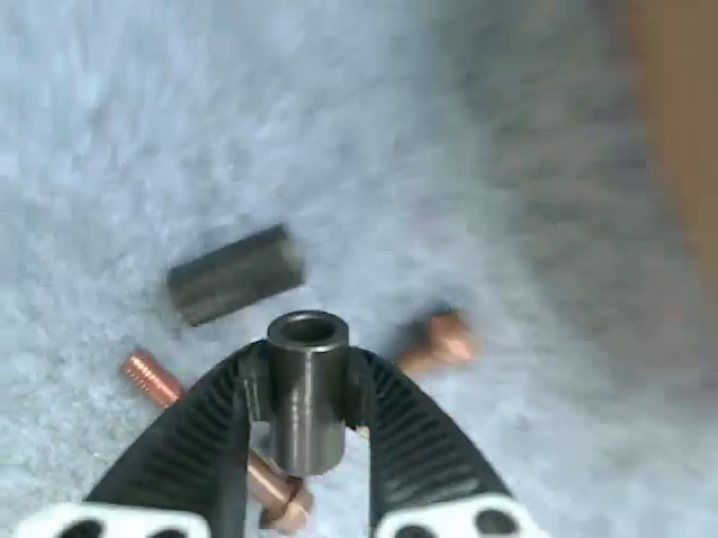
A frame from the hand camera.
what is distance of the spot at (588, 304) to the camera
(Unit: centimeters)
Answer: About 16.2 cm.
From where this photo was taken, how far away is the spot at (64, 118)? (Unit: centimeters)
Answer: I'd say 13.6 cm.
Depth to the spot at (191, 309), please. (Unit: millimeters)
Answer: Around 138 mm.
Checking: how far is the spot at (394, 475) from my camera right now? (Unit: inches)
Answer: It's roughly 3.4 in from the lens.
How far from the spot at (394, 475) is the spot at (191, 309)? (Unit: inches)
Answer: Somewhere around 3.1 in.
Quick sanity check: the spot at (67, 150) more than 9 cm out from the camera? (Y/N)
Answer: Y
